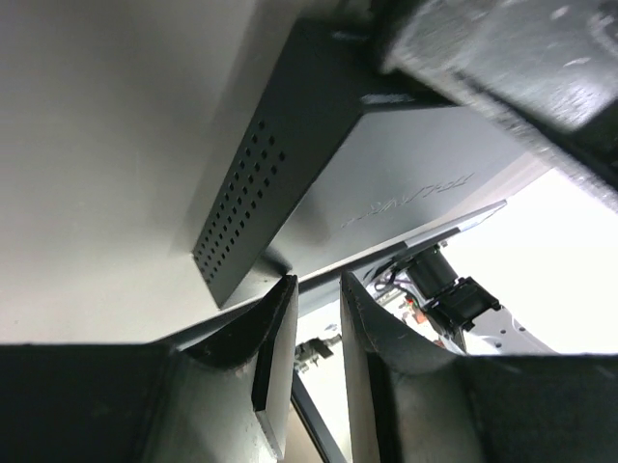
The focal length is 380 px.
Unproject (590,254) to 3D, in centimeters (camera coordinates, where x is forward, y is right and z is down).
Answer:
(69.9, 51.9, 4.1)

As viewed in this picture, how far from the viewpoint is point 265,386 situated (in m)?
0.064

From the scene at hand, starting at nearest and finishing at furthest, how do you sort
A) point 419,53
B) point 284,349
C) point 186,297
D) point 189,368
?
point 189,368 < point 419,53 < point 284,349 < point 186,297

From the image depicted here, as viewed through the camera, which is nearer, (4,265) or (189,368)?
(189,368)

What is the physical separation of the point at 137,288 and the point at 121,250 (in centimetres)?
3.7

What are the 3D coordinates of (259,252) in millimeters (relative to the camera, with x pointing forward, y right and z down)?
(109, -16, 6)

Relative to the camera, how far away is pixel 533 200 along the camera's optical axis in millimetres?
734

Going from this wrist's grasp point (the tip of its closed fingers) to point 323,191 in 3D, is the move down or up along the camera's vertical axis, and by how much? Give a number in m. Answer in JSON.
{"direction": "up", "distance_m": 0.029}

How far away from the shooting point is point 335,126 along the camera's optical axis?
7.3 centimetres

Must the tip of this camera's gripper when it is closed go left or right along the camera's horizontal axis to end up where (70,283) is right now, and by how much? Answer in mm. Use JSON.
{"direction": "left", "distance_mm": 76}

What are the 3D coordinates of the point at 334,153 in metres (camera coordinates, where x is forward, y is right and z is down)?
(0.076, 0.004, -0.016)

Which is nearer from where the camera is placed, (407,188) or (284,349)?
(284,349)

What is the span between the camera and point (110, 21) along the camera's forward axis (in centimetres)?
5.5

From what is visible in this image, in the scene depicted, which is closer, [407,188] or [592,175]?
[592,175]

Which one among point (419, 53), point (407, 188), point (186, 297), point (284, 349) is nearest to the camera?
point (419, 53)

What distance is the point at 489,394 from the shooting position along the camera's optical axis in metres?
0.031

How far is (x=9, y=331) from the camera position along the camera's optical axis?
12.0 cm

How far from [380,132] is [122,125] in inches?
2.06

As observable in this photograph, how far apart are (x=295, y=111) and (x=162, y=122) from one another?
2.8 cm

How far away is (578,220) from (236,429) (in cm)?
81.3

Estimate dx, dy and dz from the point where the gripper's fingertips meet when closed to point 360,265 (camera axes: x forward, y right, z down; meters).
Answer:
(0.270, 0.051, 0.018)

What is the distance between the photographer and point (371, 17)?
8.2 centimetres

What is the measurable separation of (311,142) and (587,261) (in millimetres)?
818

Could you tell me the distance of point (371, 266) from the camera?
45.0cm

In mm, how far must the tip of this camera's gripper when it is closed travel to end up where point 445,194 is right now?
74

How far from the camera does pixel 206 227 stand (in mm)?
127

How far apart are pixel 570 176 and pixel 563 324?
851mm
